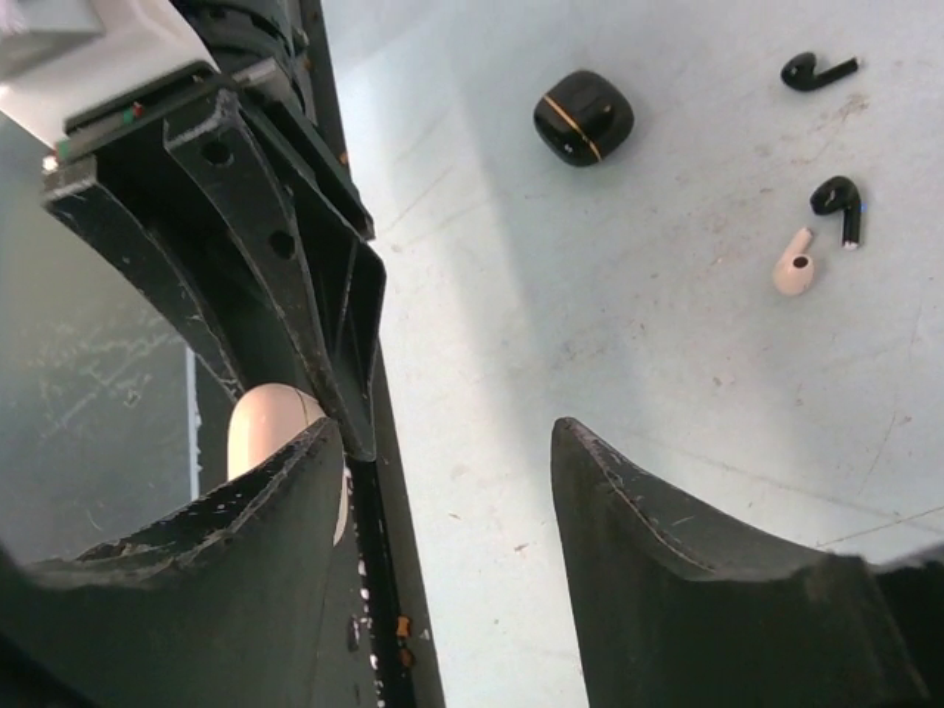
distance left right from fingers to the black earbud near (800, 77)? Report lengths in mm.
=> right 165 mm
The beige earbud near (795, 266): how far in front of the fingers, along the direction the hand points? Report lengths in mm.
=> 118 mm
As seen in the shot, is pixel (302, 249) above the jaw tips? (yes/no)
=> yes
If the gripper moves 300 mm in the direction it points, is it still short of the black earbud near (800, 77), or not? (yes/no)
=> no
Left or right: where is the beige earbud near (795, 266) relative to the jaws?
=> right
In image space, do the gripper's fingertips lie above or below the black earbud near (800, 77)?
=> below
